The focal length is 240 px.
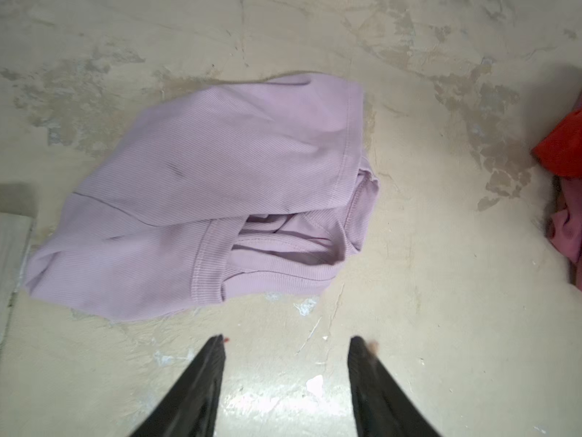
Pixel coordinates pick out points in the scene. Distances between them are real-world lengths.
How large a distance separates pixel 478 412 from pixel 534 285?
151mm

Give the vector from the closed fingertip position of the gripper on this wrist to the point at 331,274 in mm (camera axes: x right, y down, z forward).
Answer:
(39, 0, 135)

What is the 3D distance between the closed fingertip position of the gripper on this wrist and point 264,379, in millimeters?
174

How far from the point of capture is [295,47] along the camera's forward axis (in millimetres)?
292

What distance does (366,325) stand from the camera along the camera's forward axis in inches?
10.29

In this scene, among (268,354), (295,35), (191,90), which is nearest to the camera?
(268,354)

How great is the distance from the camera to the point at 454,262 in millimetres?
286

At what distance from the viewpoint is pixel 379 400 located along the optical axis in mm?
67

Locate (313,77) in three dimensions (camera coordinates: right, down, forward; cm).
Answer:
(2.5, -14.8, 27.1)

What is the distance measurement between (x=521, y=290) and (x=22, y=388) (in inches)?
20.08

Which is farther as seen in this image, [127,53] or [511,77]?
[511,77]

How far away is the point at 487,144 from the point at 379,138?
0.15 m

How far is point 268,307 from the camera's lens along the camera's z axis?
249 mm

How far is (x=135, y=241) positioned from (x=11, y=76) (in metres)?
0.21

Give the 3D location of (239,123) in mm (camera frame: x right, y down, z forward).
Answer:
(-48, -83, 223)

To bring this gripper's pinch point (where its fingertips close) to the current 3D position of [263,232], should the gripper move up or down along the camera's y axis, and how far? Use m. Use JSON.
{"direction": "up", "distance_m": 0.036}

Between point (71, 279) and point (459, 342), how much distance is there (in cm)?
38.4

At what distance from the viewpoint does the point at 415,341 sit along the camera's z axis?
10.51 inches

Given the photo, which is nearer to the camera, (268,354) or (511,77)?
(268,354)

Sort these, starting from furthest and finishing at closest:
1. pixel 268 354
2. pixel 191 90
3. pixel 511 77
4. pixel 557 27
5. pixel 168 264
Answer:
pixel 557 27
pixel 511 77
pixel 191 90
pixel 268 354
pixel 168 264

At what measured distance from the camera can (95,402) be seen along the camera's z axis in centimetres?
21.4

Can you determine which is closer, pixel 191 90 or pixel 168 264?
pixel 168 264

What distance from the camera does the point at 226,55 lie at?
0.907 ft

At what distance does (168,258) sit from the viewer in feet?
0.67

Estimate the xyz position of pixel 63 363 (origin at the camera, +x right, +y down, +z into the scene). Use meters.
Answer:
(-0.200, 0.119, 0.214)

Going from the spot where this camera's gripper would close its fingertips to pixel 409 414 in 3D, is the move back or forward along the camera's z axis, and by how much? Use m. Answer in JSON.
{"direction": "back", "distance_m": 0.034}

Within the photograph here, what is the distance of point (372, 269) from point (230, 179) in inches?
6.88
